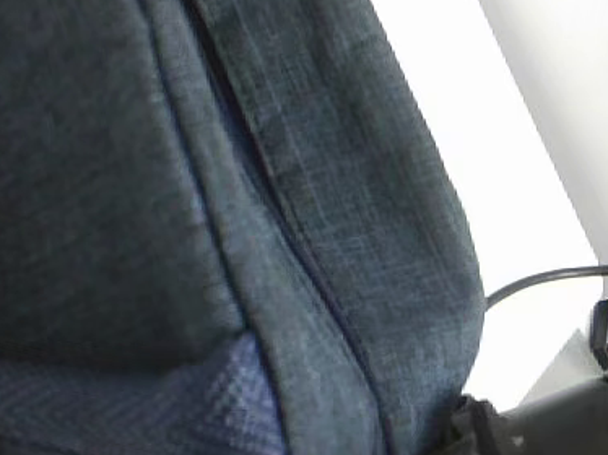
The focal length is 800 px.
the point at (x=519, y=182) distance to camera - 27.7 inches
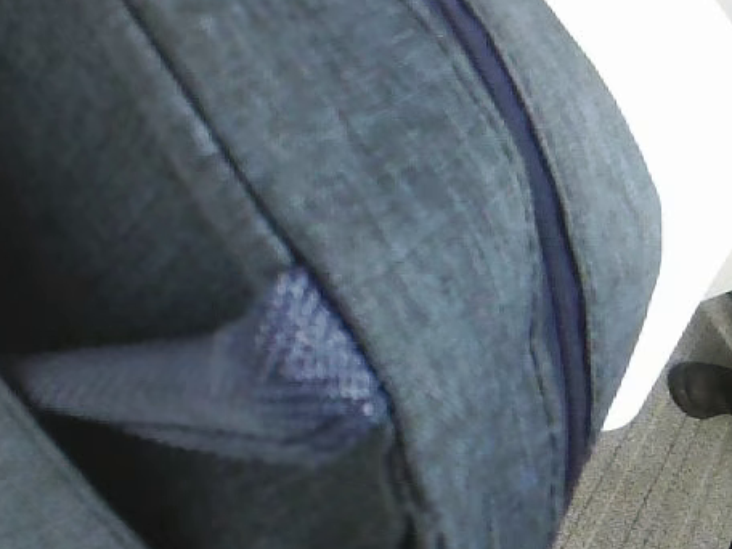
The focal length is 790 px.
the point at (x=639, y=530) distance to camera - 52.6 inches
